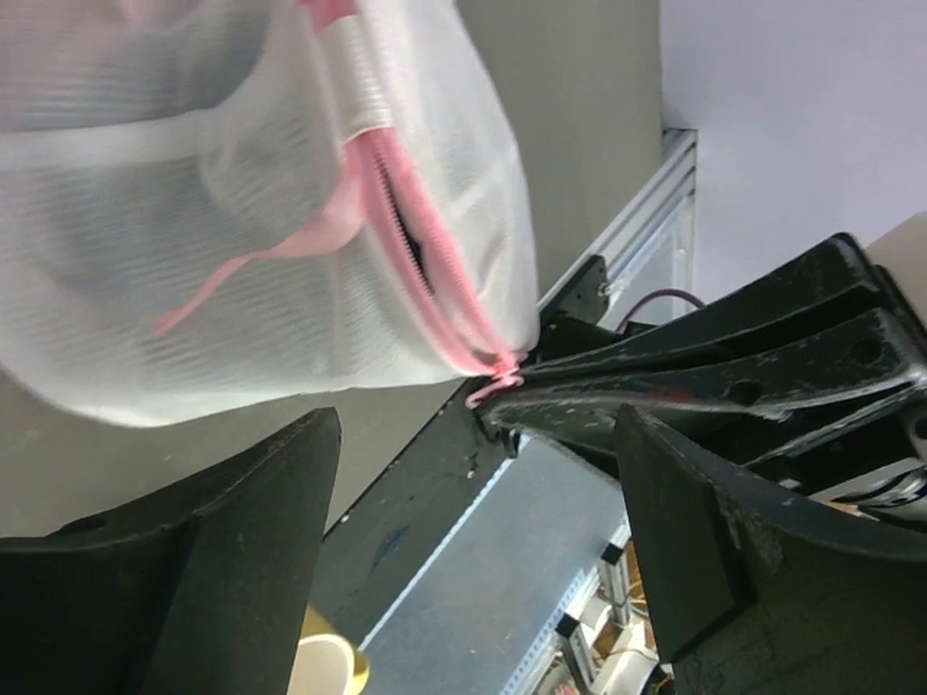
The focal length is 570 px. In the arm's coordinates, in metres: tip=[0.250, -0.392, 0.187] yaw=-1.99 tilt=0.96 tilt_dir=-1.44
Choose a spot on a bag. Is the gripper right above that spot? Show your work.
Bag: pixel (349, 141)
Going straight down, the gripper lands at: (398, 387)
Gap right in the image: about -0.010 m
Gap up in the image: about 0.070 m
Image right, in the arm's axes = (cos(yaw), sin(yaw)) = (cos(-1.99), sin(-1.99)) = (-0.407, -0.913)
Image up, in the arm's axes = (-sin(yaw), cos(yaw)) = (0.913, -0.407)
Move = gap right * image right + gap up * image up = -0.010 * (-0.407, -0.913) + 0.070 * (0.913, -0.407) = (0.068, -0.019) m
New position = tip + move = (0.250, -0.392) + (0.068, -0.019) = (0.318, -0.411) m
Distance to move = sqrt(0.068^2 + (-0.019)^2) = 0.071 m
Lined up (within 0.02 m)? 0.071 >= 0.02, so no
